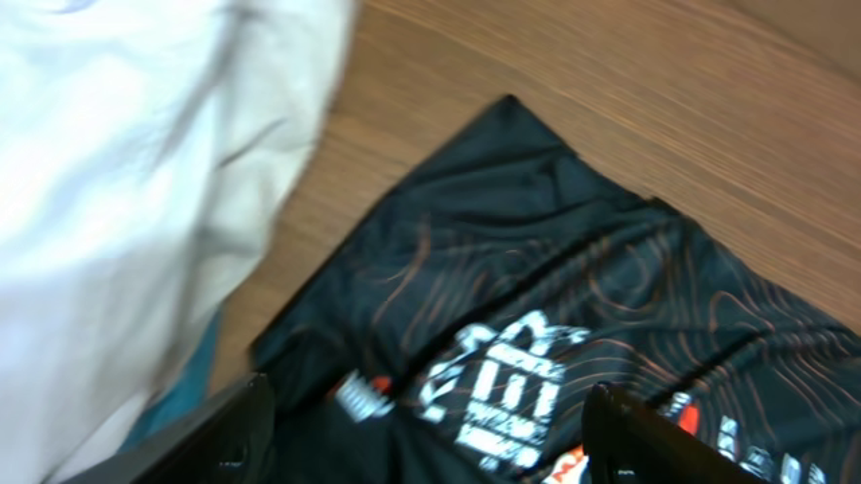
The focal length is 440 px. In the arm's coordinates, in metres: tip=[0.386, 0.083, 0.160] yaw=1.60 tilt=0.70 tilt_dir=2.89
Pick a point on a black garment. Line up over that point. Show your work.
Black garment: at (521, 284)
Going straight down, the gripper lands at: (364, 358)
Offset right in the picture ≈ 0.099 m
Offset up in the picture ≈ 0.047 m
Picture right, in the arm's axes = (cos(yaw), sin(yaw)) = (cos(1.60), sin(1.60)) = (-0.029, 1.000)
Picture up, in the arm's axes = (-sin(yaw), cos(yaw)) = (-1.000, -0.029)
Move = offset right * picture right + offset up * picture up = 0.099 * (-0.029, 1.000) + 0.047 * (-1.000, -0.029) = (-0.050, 0.098) m
New position = tip + move = (0.386, 0.083) + (-0.050, 0.098) = (0.336, 0.181) m
Length of the move = sqrt((-0.050)^2 + 0.098^2) = 0.110 m
Lined up already (within 0.02 m)? 0.110 >= 0.02, so no
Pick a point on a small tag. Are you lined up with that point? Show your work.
Small tag: at (363, 402)
Going straight down, the gripper lands at: (364, 358)
Offset right in the picture ≈ 0.000 m
Offset up in the picture ≈ -0.024 m
Picture right, in the arm's axes = (cos(yaw), sin(yaw)) = (cos(1.60), sin(1.60)) = (-0.029, 1.000)
Picture up, in the arm's axes = (-sin(yaw), cos(yaw)) = (-1.000, -0.029)
Move = offset right * picture right + offset up * picture up = 0.000 * (-0.029, 1.000) + (-0.024) * (-1.000, -0.029) = (0.024, 0.001) m
New position = tip + move = (0.386, 0.083) + (0.024, 0.001) = (0.410, 0.084) m
Length of the move = sqrt(0.024^2 + 0.001^2) = 0.024 m
Lined up (within 0.02 m)? 0.024 >= 0.02, so no
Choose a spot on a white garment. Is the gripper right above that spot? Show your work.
White garment: at (166, 93)
Going straight down, the gripper lands at: (364, 358)
Offset right in the picture ≈ -0.087 m
Offset up in the picture ≈ 0.102 m
Picture right, in the arm's axes = (cos(yaw), sin(yaw)) = (cos(1.60), sin(1.60)) = (-0.029, 1.000)
Picture up, in the arm's axes = (-sin(yaw), cos(yaw)) = (-1.000, -0.029)
Move = offset right * picture right + offset up * picture up = -0.087 * (-0.029, 1.000) + 0.102 * (-1.000, -0.029) = (-0.099, -0.090) m
New position = tip + move = (0.386, 0.083) + (-0.099, -0.090) = (0.287, -0.007) m
Length of the move = sqrt((-0.099)^2 + (-0.090)^2) = 0.134 m
Lined up (within 0.02 m)? 0.134 >= 0.02, so no
